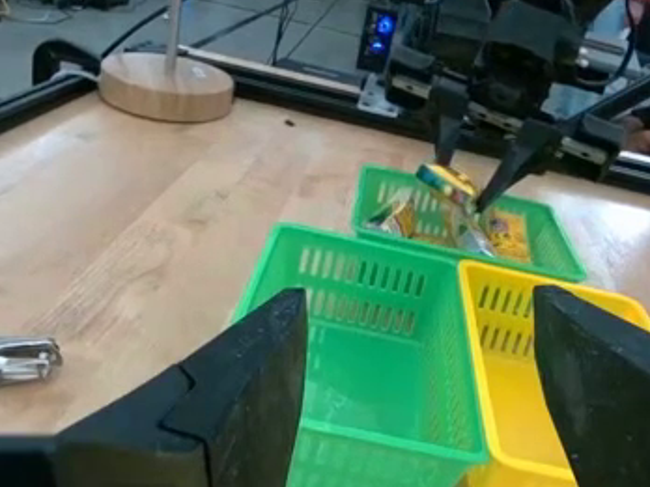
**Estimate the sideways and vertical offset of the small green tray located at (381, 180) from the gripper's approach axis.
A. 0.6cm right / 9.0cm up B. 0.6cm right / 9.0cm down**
B. 0.6cm right / 9.0cm down

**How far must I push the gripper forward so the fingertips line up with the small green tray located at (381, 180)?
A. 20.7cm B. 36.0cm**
B. 36.0cm

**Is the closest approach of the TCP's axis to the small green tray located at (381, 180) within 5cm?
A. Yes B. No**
B. No

